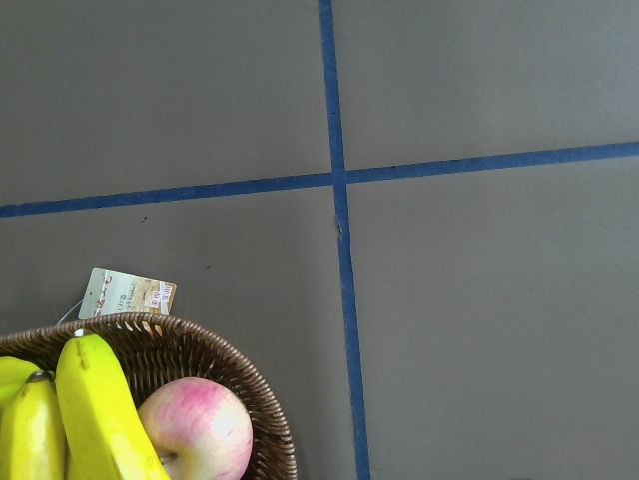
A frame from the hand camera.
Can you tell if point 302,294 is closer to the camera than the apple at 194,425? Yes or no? no
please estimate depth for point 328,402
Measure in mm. 359mm
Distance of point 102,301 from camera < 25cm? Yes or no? no
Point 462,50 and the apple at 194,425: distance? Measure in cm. 32.1cm
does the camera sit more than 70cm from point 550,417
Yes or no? no
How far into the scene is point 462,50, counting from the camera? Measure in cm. 34.5cm
